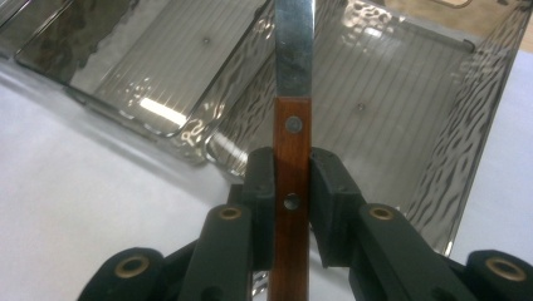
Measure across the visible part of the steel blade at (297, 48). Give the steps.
Actual span ≈ 1.2 cm
Edge pixels: (275, 48), (312, 48)
Span in the image = 312 - 275 = 37 px
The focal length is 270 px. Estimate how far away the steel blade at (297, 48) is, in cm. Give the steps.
Depth = focal length · actual span / span in the image = 270 · 1.2 / 37 = 8.8 cm
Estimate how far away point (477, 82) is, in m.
0.23
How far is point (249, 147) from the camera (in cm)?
25.5
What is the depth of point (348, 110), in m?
0.26
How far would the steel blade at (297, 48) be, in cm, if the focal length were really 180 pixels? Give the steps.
Depth = focal length · actual span / span in the image = 180 · 1.2 / 37 = 5.8 cm
